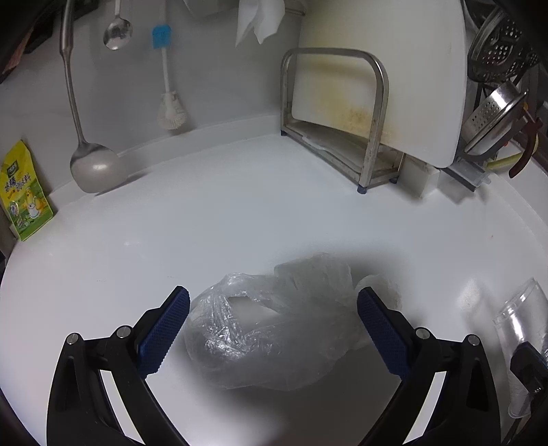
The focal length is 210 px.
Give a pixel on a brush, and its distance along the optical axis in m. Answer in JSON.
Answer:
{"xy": [168, 103], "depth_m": 0.256}

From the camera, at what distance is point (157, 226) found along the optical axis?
208 millimetres

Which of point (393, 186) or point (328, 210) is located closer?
point (328, 210)

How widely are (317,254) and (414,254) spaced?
4.06 inches

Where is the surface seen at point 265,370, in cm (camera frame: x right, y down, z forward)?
(-0.5, 8.2, 10.3)

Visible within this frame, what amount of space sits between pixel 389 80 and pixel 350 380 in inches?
10.42

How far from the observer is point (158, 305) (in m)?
0.145

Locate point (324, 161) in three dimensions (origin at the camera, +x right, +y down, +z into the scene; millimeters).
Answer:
(77, -105, 305)

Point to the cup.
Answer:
(524,316)

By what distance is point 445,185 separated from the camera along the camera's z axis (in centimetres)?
25.7

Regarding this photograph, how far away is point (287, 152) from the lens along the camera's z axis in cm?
32.5

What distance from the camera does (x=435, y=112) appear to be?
12.7 cm

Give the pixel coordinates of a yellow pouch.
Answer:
(24, 196)

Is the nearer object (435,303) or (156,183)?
(435,303)

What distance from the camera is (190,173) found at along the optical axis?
286 millimetres

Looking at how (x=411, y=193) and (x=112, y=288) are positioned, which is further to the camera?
(x=411, y=193)

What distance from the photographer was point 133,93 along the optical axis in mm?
220

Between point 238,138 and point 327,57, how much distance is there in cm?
21.7

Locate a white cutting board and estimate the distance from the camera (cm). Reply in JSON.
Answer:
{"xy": [419, 80], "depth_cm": 12.3}

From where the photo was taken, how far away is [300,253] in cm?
18.3

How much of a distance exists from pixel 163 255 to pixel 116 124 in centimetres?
25.3

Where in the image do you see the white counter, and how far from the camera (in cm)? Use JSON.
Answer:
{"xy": [240, 223], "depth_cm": 21.1}

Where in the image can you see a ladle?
(92, 165)
